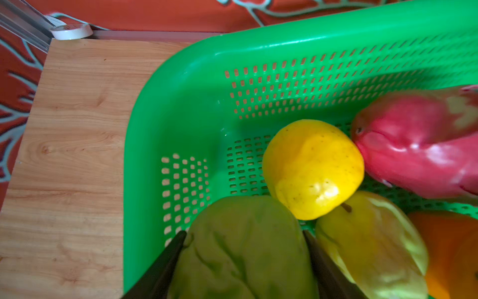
If the photo were cut vertically halfway between the dragon fruit located at <419, 144> and the yellow fruit located at <313, 168>, would the yellow fruit located at <313, 168> be on the right or left piece? Format: JSON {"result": "left"}
Say someone nudges the yellow fruit located at <313, 168> straight away from the middle of the picture. Would it slide left or right? Format: JSON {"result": "right"}
Suppose the green pear located at <372, 246> and the green pear-like fruit located at <243, 258> were shifted, keeping their distances from the camera, so it looked straight through both. Which would be at the back, the green pear located at <372, 246> or the green pear-like fruit located at <243, 258>? Format: JSON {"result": "the green pear"}
If you set aside whichever of the green pear-like fruit located at <243, 258> and the yellow fruit located at <313, 168> is farther from the camera, is the yellow fruit located at <313, 168> what remains? Format: JSON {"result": "no"}
Which way does the green pear-like fruit located at <243, 258> slide in the picture if it's pulled toward the dragon fruit located at <419, 144>, left or right? Format: JSON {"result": "right"}
Sliding a ruler held flat across the picture from its bottom edge upward, which of the yellow fruit located at <313, 168> or the green pear located at <372, 246> does the ruler reach first? Format: JSON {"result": "the green pear"}
